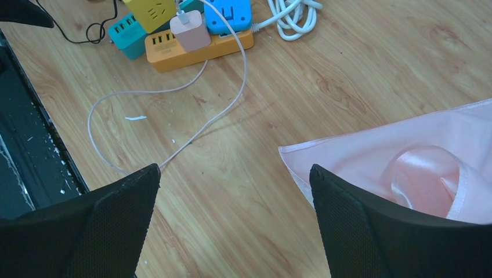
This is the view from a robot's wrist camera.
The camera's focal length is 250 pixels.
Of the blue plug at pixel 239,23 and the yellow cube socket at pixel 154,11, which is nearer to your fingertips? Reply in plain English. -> The blue plug is closer.
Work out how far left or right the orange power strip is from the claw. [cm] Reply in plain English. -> Roughly 10.3 centimeters left.
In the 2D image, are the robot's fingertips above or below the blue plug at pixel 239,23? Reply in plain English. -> The robot's fingertips appear below the blue plug at pixel 239,23 in the 2D image.
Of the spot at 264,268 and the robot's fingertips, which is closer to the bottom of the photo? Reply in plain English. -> The spot at 264,268 is closer to the bottom edge than the robot's fingertips.
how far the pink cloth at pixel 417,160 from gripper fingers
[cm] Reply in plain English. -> approx 26.6 centimeters
